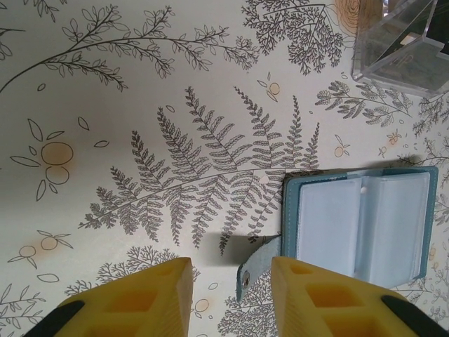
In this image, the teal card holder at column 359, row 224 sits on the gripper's right.
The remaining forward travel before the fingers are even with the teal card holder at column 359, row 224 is 10.7 centimeters.
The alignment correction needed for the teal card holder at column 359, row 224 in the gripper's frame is 10.4 centimeters to the right and 6.2 centimeters down.
